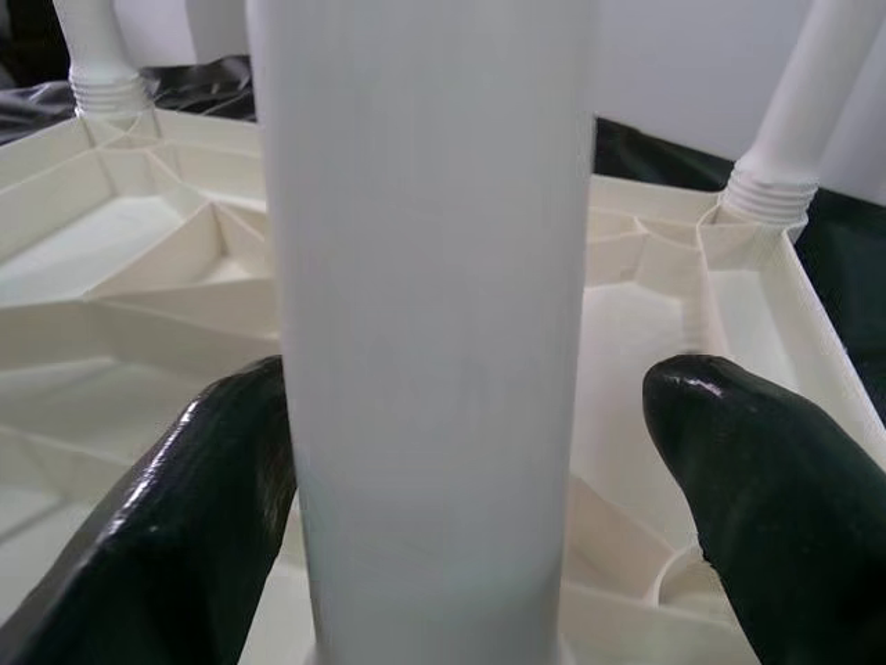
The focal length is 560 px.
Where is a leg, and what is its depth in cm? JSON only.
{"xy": [431, 348], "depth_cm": 5.9}
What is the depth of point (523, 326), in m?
0.062
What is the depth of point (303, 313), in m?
0.064
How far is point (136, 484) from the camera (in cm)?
6.0
